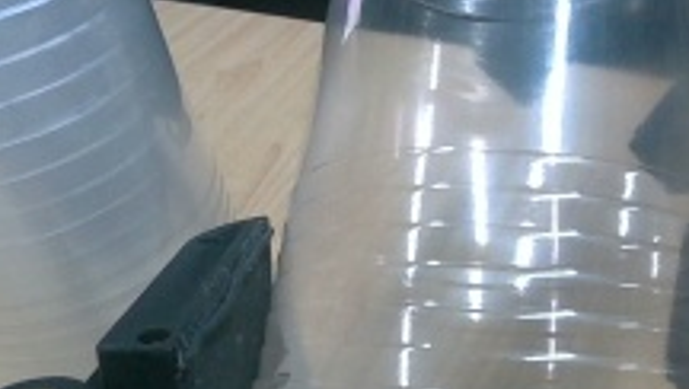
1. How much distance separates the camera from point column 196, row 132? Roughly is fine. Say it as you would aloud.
one hundred thirty millimetres
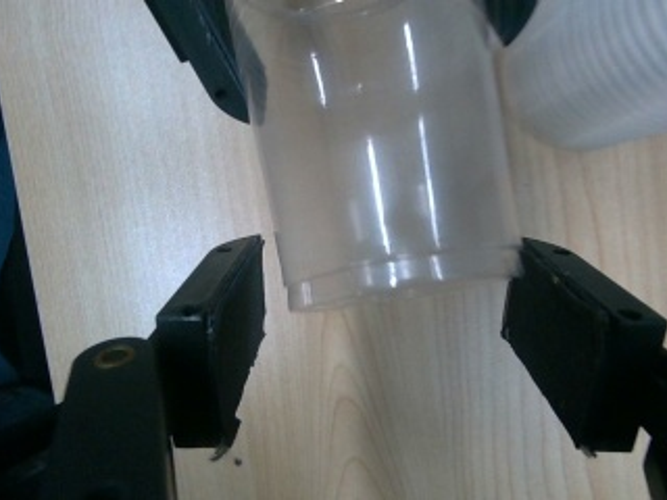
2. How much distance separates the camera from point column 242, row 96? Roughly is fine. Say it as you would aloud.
one hundred seven millimetres
